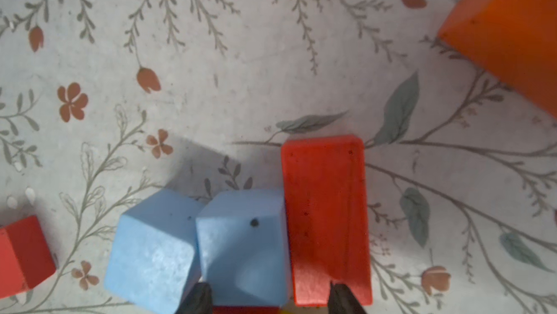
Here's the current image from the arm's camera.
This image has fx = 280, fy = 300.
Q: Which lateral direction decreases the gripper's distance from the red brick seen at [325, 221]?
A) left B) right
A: B) right
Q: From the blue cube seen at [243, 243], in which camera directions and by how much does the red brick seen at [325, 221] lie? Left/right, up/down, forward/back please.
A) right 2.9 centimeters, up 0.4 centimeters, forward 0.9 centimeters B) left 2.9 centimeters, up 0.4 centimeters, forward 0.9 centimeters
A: A) right 2.9 centimeters, up 0.4 centimeters, forward 0.9 centimeters
